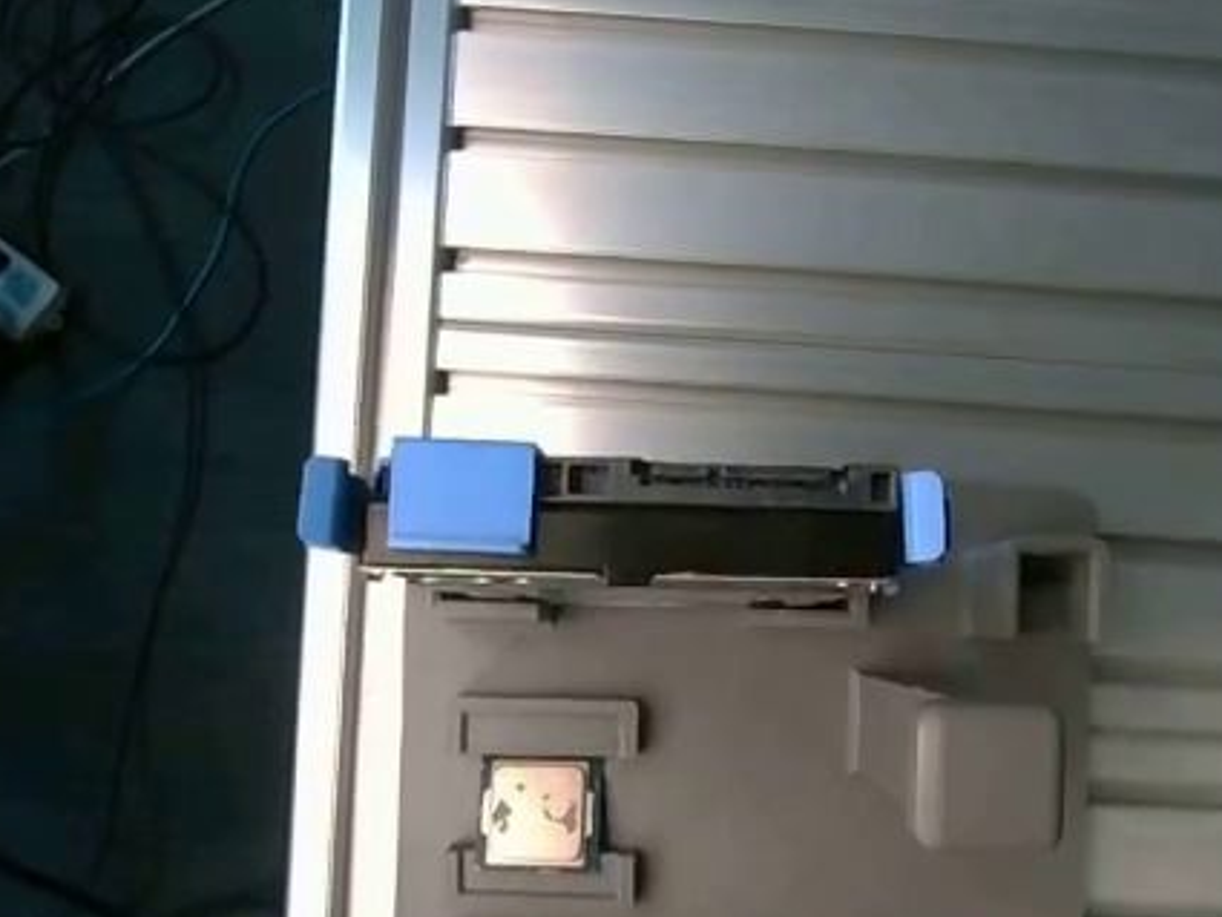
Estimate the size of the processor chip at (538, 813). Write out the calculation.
True span ≈ 3.4 cm
Edge pixels: (481, 813), (593, 813)
Span in the image = 593 - 481 = 112 px
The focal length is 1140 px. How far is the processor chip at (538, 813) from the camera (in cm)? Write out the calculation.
Distance from the camera = focal length × true span / span in the image = 1140 × 3.4 / 112 = 34.6 cm
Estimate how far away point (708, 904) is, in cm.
36.1
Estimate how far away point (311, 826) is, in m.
0.364
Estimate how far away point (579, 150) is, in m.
0.370
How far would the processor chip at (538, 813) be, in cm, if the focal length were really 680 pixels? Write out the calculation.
Distance from the camera = focal length × true span / span in the image = 680 × 3.4 / 112 = 20.6 cm
